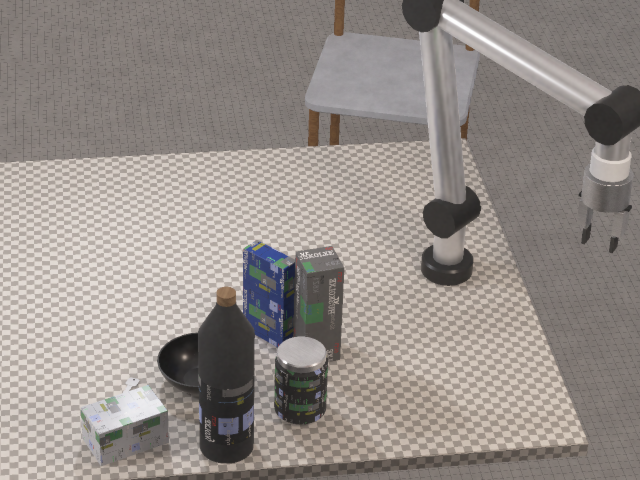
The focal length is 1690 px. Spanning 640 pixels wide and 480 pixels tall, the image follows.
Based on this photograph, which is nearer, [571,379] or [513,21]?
[571,379]

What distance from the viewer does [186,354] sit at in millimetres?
2910

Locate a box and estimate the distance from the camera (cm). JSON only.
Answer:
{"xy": [124, 425], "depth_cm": 267.9}

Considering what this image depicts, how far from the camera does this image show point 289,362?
273.0 centimetres

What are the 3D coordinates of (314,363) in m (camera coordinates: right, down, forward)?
(-0.009, 0.199, 2.730)

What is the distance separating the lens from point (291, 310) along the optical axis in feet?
9.596

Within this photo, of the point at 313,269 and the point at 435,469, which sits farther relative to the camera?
the point at 435,469

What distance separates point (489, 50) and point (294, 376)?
2.074 ft

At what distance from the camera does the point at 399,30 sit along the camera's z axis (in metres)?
5.854

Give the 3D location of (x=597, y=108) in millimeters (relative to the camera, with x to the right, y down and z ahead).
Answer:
(444, -210, 2703)

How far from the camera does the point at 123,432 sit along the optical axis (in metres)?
2.686

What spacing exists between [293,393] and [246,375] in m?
0.149

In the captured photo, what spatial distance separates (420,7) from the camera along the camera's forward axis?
2863mm

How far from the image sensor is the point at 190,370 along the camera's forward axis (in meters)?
2.896

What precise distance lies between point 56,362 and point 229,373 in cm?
43.6

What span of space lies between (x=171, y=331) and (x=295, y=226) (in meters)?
0.398

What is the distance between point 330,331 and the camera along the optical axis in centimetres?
289.3

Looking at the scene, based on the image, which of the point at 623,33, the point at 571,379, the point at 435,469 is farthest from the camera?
the point at 623,33
